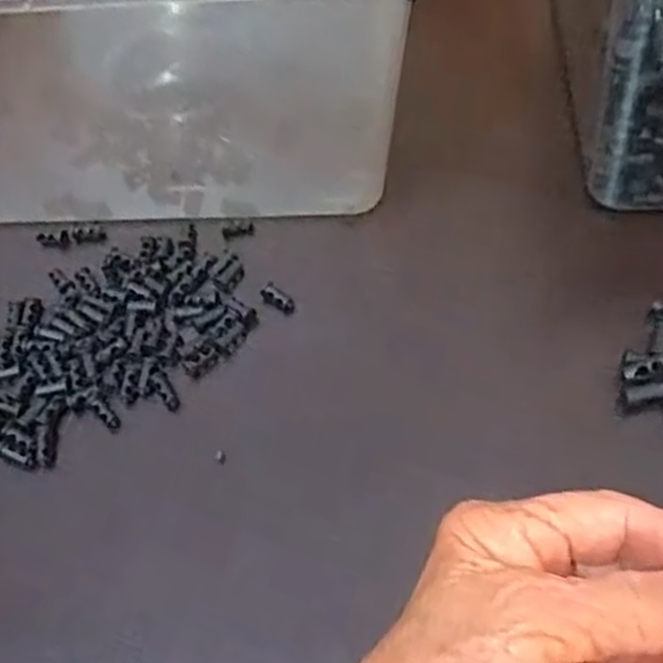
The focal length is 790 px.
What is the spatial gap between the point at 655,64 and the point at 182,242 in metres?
0.233

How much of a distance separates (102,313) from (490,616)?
0.249m

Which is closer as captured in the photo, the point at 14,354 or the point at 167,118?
the point at 14,354

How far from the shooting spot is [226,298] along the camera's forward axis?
38.6 cm

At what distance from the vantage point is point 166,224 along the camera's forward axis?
41.9 cm

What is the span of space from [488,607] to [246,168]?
0.940 ft

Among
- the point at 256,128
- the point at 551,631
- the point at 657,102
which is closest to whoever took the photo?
the point at 551,631

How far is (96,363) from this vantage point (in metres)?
0.369

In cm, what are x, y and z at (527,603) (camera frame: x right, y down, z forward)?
(5.2, 7.3, 20.8)

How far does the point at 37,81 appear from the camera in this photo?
0.485m

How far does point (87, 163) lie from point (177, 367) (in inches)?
5.78

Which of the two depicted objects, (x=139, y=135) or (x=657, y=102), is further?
(x=139, y=135)

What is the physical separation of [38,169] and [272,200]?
136 millimetres

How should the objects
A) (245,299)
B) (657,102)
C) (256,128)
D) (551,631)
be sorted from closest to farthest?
(551,631), (657,102), (245,299), (256,128)

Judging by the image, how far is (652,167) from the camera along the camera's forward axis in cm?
37.8

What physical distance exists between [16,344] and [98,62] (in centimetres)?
19.2

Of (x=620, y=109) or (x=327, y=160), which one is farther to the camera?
(x=327, y=160)

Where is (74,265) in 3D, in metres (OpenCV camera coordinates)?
(-0.133, -0.034, 0.407)

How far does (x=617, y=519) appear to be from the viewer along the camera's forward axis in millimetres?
233

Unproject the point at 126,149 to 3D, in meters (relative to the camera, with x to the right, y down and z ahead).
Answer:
(-0.114, -0.101, 0.441)

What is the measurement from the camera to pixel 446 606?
0.215 meters

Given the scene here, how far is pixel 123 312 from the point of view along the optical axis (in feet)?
1.259

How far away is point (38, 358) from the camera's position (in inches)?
14.63
